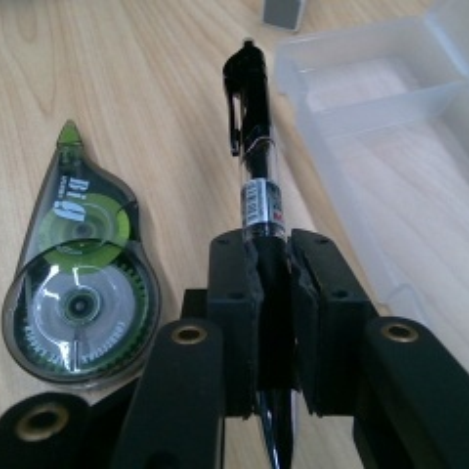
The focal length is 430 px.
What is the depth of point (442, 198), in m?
0.174
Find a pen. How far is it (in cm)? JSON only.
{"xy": [258, 141], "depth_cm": 12.9}
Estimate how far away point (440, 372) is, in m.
0.060
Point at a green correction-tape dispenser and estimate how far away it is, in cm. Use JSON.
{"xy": [81, 311], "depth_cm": 13.3}
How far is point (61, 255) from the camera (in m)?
0.139
